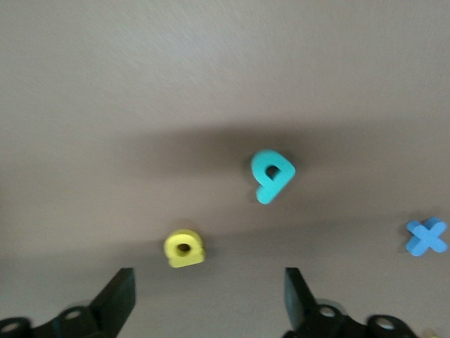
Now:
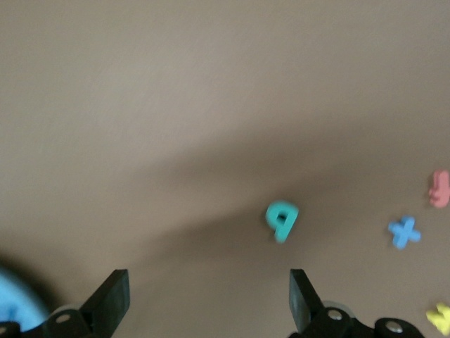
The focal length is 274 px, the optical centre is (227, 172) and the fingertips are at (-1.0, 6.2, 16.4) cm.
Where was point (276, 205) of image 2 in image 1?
[266, 155]
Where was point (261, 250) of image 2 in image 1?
[237, 206]
